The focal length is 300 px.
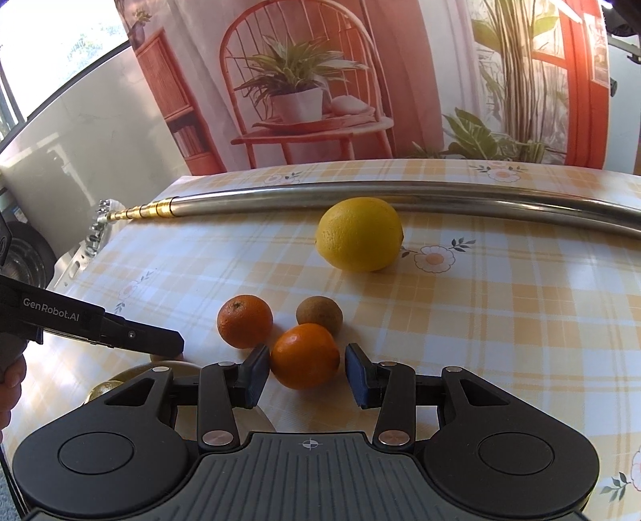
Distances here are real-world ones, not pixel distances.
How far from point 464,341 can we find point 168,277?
27.9 centimetres

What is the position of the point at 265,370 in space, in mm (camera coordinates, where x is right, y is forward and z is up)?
(-18, 123, -38)

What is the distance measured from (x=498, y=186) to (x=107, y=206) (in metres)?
0.72

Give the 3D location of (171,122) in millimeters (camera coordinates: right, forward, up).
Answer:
(-445, 813, 519)

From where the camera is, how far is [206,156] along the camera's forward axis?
0.87 m

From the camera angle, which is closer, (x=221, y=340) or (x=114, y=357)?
(x=221, y=340)

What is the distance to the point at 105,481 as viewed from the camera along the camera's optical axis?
0.04 meters

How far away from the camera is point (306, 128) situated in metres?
0.67

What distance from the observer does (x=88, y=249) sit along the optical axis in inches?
21.98

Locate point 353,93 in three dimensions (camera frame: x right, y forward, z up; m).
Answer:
(0.101, 0.557, 0.407)

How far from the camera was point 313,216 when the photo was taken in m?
0.29

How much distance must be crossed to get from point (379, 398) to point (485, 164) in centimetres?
32.0

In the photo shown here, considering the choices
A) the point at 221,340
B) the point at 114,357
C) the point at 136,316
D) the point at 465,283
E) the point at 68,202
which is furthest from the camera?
the point at 68,202

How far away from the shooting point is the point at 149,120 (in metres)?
0.97

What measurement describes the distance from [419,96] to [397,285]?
20.19 inches

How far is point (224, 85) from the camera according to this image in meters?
0.65

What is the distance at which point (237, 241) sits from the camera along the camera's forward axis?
301mm

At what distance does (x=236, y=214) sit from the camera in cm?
34.4

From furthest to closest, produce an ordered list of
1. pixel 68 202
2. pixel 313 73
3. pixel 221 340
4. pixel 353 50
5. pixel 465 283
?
pixel 68 202 > pixel 313 73 > pixel 353 50 > pixel 221 340 > pixel 465 283

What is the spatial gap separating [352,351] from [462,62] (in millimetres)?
585

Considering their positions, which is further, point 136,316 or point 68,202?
point 68,202

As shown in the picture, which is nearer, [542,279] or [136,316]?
[542,279]

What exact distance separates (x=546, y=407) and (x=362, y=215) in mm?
161
